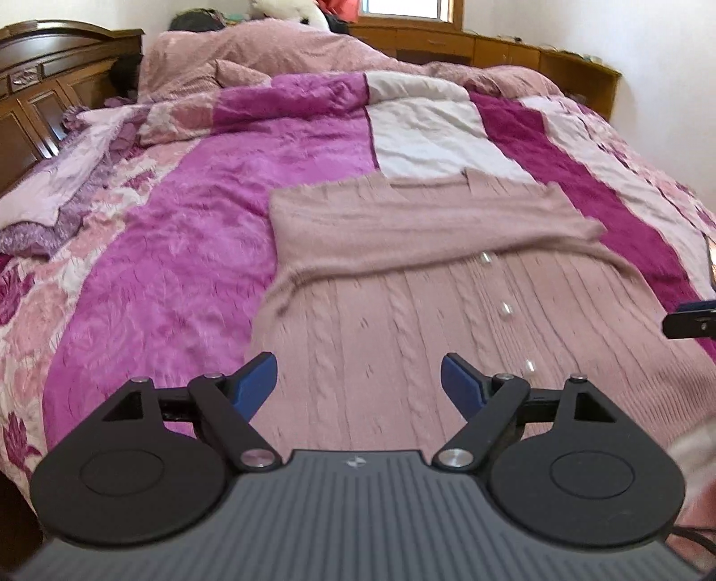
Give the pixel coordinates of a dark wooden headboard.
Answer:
(40, 90)

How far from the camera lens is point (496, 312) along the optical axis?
294 mm

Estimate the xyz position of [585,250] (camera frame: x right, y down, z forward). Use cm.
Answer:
(28.8, -3.8, 35.4)

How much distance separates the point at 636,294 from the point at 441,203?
28.4 cm

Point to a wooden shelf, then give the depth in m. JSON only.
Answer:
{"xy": [537, 54], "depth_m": 1.706}

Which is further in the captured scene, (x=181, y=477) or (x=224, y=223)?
(x=224, y=223)

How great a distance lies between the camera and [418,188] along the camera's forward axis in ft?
1.584

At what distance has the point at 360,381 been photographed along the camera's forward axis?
242 mm

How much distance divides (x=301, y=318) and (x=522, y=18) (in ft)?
10.803

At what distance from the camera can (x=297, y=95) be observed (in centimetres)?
70.1

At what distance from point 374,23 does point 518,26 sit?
1351mm

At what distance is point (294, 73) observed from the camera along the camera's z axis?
100.0 centimetres

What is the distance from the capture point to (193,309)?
0.297 meters

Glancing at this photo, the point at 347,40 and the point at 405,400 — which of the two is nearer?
the point at 405,400

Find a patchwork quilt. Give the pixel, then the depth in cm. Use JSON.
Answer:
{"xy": [179, 250], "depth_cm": 37.0}

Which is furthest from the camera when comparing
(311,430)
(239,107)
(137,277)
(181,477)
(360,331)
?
(239,107)

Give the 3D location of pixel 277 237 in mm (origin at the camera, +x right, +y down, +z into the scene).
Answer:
(-85, -45, 344)

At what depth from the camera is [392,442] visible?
20.7 cm

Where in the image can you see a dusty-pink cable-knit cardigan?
(403, 322)

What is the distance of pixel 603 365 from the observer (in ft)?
0.782

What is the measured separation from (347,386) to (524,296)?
0.199 meters
